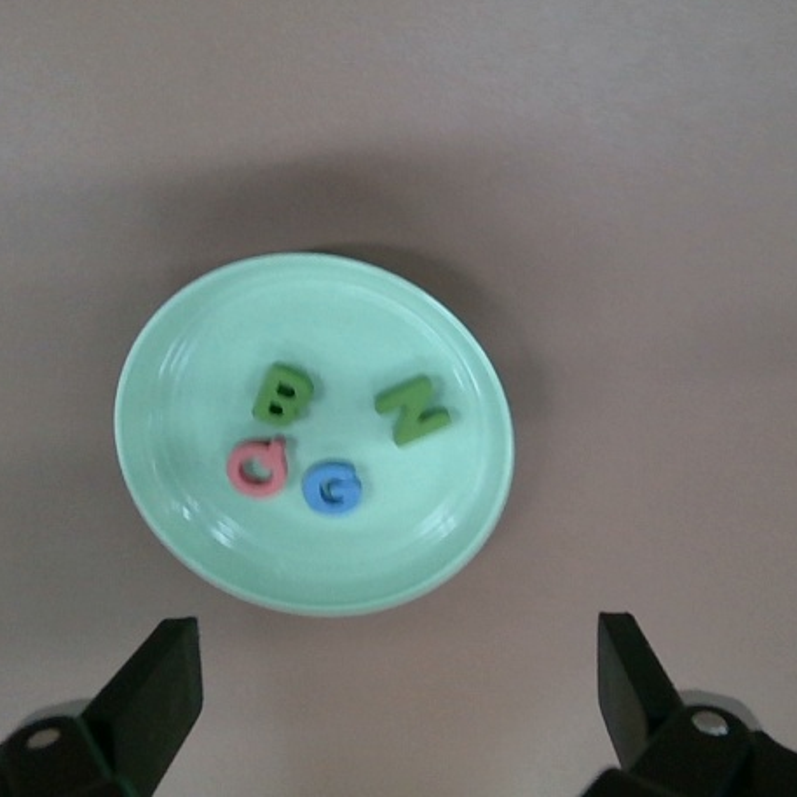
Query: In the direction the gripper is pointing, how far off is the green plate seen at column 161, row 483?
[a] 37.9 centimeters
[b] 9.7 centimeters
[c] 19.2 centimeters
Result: c
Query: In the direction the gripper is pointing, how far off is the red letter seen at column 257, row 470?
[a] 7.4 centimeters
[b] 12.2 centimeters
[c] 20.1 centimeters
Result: c
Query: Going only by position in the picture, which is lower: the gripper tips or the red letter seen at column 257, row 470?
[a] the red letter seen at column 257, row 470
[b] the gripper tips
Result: b
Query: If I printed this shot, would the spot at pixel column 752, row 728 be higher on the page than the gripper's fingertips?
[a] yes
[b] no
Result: b
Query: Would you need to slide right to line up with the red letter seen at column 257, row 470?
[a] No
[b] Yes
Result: a
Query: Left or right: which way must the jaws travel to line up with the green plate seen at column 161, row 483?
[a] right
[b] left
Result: b
